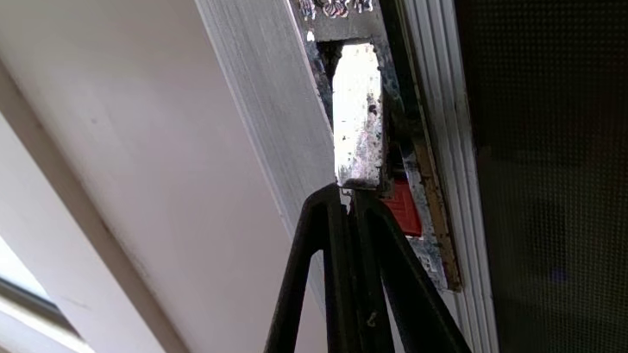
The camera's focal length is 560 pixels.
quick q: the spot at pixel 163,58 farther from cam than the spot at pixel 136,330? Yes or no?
no
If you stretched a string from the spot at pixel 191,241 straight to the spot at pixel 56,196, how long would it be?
~25.8 cm
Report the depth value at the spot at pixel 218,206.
~65.1 cm
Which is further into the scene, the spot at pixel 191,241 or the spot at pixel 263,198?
the spot at pixel 191,241
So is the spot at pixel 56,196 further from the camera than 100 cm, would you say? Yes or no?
no
